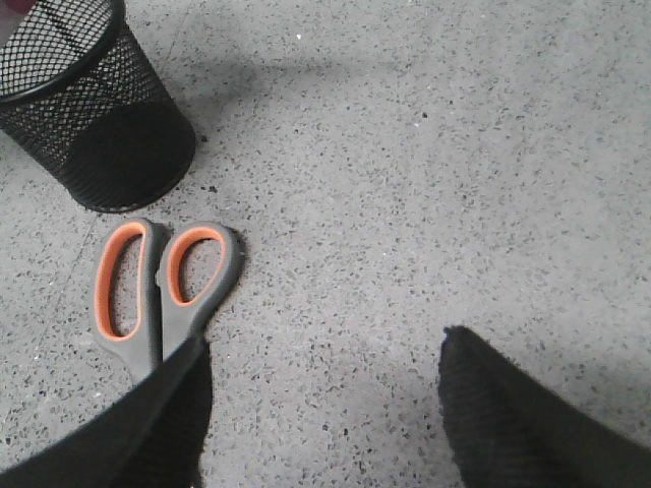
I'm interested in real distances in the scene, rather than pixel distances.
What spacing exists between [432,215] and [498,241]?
3.5 cm

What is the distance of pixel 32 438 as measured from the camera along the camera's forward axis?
0.763 feet

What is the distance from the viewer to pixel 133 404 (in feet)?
0.272

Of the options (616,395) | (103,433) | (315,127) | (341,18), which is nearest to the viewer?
(103,433)

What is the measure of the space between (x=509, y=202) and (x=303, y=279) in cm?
11.0

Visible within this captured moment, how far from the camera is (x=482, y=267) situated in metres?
0.237

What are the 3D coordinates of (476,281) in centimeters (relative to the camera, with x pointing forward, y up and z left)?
(23.5, -2.2, -6.9)

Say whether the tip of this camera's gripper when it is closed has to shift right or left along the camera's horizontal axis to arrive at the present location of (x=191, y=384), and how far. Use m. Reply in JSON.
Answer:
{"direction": "left", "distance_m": 0.027}

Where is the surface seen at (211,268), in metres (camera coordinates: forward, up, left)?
(0.261, -0.019, 0.062)

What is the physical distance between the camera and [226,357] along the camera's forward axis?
237 millimetres

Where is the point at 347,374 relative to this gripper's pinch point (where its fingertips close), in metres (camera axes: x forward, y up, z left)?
(0.106, -0.031, -0.007)

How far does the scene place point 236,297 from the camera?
251mm

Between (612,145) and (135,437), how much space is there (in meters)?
0.264

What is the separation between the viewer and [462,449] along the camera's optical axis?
0.334 ft

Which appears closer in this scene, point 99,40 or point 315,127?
point 99,40

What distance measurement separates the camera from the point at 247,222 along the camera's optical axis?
0.272m

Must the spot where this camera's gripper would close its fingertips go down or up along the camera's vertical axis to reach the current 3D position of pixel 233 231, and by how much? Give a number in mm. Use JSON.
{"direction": "up", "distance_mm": 33}

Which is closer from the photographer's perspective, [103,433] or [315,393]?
[103,433]

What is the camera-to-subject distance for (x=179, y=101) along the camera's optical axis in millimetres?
327

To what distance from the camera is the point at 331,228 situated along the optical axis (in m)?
0.262

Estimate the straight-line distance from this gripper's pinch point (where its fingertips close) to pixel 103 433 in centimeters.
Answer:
5.5

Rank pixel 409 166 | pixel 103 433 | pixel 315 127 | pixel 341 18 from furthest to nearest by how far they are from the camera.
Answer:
pixel 341 18 > pixel 315 127 > pixel 409 166 > pixel 103 433

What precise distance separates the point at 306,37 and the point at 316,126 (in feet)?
0.263

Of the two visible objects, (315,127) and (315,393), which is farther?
(315,127)

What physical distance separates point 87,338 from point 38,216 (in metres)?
0.092

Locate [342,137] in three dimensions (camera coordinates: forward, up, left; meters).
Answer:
(0.290, 0.056, -0.008)

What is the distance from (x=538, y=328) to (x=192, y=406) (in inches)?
6.75
